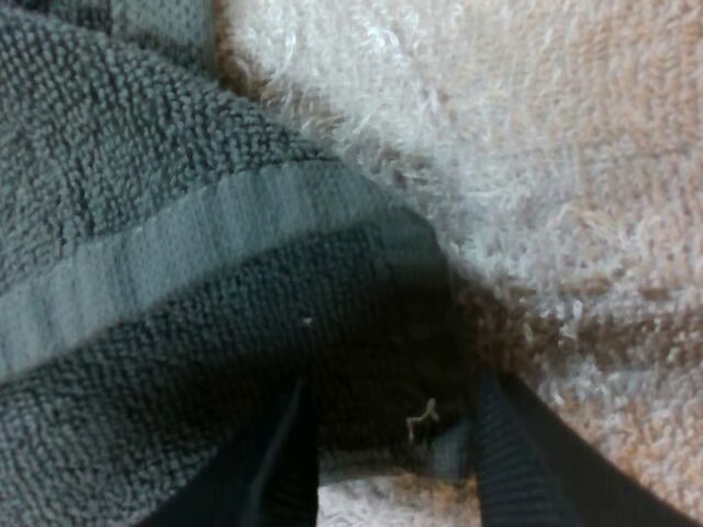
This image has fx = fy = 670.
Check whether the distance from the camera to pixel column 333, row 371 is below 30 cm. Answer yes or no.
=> Yes.
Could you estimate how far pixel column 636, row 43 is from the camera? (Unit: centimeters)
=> Approximately 11.6 cm.
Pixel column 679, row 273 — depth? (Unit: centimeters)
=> Somewhere near 11.8 cm.
